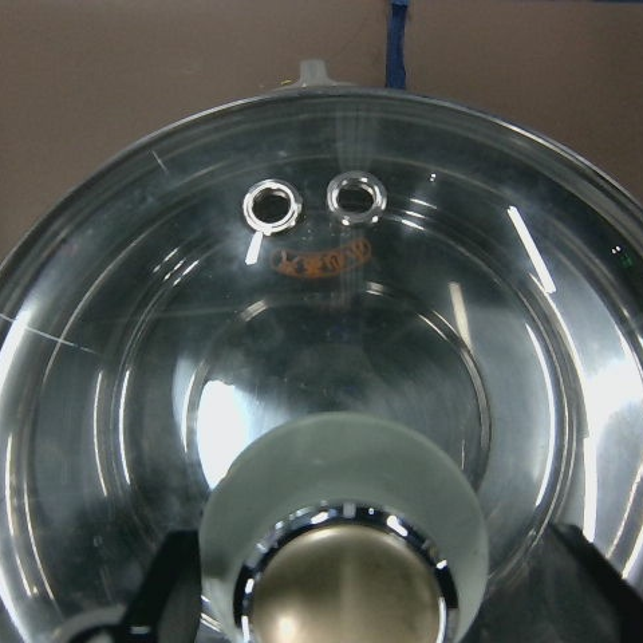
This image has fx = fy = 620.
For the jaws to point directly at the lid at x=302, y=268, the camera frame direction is up.
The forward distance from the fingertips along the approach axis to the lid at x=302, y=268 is 0.10 meters.
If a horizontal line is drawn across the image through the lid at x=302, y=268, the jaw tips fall below it.
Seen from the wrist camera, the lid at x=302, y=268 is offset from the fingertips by 0.02 meters to the left.
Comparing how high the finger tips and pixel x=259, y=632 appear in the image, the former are higher.
